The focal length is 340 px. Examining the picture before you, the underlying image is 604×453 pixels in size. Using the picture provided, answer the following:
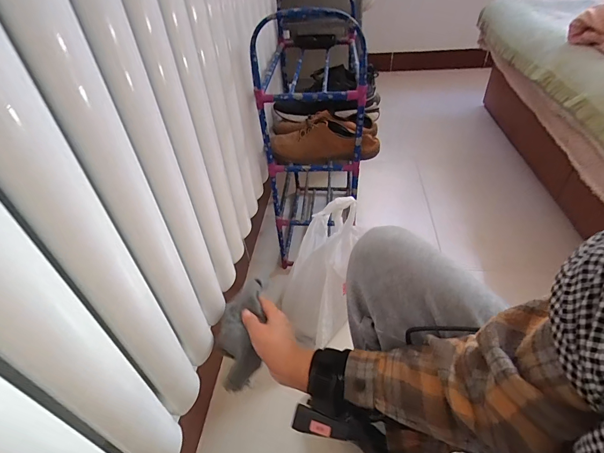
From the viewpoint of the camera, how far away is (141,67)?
34.6 cm

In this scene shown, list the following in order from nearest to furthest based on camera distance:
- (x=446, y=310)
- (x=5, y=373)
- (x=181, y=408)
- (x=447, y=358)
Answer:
1. (x=5, y=373)
2. (x=447, y=358)
3. (x=446, y=310)
4. (x=181, y=408)

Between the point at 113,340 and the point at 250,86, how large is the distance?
559mm

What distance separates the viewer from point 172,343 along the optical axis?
1.391 ft

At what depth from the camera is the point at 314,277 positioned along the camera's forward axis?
77.5cm

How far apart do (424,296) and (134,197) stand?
333mm

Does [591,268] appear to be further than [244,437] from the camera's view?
No

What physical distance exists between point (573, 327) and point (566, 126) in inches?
42.08

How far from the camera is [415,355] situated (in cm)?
37.9

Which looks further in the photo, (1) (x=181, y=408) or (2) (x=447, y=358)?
(1) (x=181, y=408)

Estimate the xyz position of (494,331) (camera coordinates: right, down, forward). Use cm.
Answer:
(16.4, 8.9, 29.1)

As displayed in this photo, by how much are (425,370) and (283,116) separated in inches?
29.00

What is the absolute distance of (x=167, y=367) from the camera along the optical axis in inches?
16.24

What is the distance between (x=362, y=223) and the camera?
3.953 ft

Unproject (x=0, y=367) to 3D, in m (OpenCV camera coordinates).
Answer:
(-0.190, 0.089, 0.216)

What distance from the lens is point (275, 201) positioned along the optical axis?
0.878 meters

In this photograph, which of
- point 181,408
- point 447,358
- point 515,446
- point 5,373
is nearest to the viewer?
point 5,373

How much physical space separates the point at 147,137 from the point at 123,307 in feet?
0.573

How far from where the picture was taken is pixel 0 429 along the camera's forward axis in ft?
0.709

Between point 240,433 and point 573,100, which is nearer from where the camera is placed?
point 240,433

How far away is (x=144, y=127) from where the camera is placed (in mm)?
352

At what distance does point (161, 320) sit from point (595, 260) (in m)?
0.409

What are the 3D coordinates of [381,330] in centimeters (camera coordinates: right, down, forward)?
(9.9, 13.0, 42.7)
